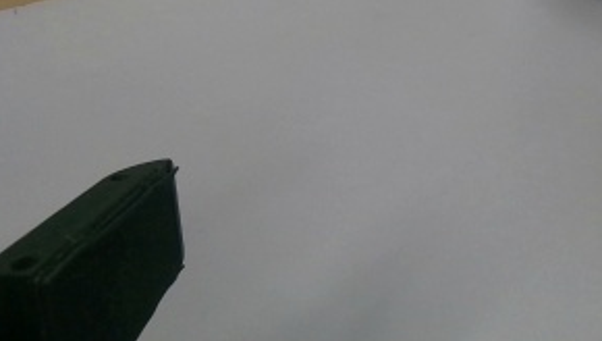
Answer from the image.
Does the camera see the spot at pixel (113, 246) from a shorter distance than the spot at pixel (92, 71)? (Y/N)
Y
Could you estimate how far the spot at pixel (113, 44) is from the camera? Give it in meters. Reply in plain English.
It's roughly 0.302 meters from the lens.
Check whether the distance from the camera to the spot at pixel (399, 256) exceeds 0.38 meters. (Y/N)
N
I'd like the distance from the camera to the spot at pixel (466, 165). Give it in meters. Reply in plain English.
It's about 0.226 meters away.
Camera-to-spot at pixel (131, 63) range? Give it in meters. Reply in plain English.
The camera is 0.288 meters from the spot at pixel (131, 63).
I'm wondering how far the spot at pixel (131, 63) is from the spot at pixel (113, 246). Give it in meters. Reply in plain English.
They're about 0.240 meters apart.
Give me the range from the camera to the spot at pixel (297, 15). Give it in meters. Reply in plain English.
The depth is 0.329 meters.
